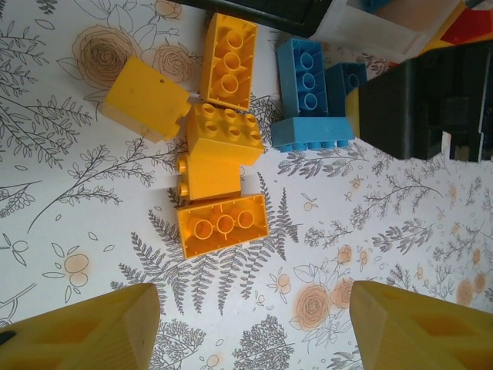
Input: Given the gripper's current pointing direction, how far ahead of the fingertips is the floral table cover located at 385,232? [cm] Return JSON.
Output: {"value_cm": 19.5}
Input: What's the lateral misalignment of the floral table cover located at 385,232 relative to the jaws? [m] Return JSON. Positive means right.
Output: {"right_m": 0.142}
